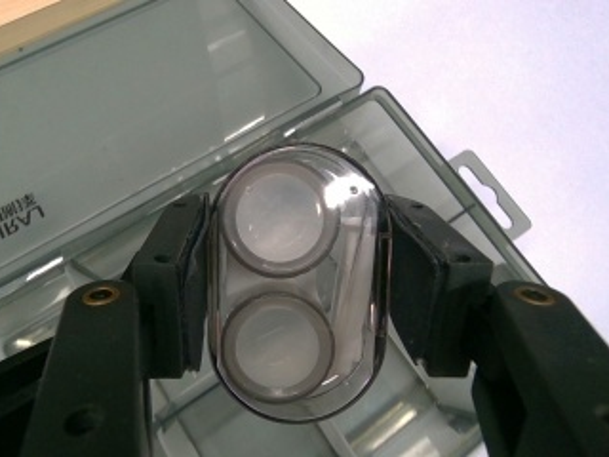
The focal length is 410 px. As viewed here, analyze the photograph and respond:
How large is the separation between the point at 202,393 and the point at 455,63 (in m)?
0.222

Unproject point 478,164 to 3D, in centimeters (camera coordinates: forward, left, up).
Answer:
(18.6, -7.5, 2.8)

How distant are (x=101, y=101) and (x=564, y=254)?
0.796 ft

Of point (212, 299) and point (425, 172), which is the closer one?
point (212, 299)

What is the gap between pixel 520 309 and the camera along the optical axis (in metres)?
0.070

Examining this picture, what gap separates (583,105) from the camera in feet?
0.827

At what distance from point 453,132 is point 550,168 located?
0.056 meters

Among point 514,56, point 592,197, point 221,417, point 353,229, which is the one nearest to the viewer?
point 353,229

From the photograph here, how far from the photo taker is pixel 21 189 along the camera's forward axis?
167mm

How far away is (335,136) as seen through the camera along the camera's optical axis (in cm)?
20.2

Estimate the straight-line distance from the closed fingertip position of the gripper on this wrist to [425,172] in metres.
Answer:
0.088

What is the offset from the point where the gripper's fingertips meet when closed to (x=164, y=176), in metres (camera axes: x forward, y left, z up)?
(0.067, 0.062, 0.025)

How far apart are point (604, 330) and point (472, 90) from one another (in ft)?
0.459

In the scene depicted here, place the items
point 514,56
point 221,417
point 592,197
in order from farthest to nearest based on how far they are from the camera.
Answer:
1. point 514,56
2. point 592,197
3. point 221,417

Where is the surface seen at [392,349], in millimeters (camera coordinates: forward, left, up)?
(188, -39, -54)

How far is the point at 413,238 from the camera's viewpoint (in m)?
0.084

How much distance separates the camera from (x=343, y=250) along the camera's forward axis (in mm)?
88

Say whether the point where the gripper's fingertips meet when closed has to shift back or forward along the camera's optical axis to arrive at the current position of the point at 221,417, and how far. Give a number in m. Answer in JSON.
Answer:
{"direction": "forward", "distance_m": 0.055}

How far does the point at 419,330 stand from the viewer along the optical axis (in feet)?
0.268

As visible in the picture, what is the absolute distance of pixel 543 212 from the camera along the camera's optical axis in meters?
0.225

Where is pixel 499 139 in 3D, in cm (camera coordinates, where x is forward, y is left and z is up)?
(23.4, -10.6, 4.8)

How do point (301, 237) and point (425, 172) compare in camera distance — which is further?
point (425, 172)

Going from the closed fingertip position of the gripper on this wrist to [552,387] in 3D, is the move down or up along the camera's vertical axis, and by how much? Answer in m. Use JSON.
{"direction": "down", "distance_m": 0.018}

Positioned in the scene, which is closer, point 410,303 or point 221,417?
point 410,303

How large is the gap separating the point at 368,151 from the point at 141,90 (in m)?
0.116

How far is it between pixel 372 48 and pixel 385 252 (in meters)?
0.184

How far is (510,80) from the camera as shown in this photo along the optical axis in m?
0.249
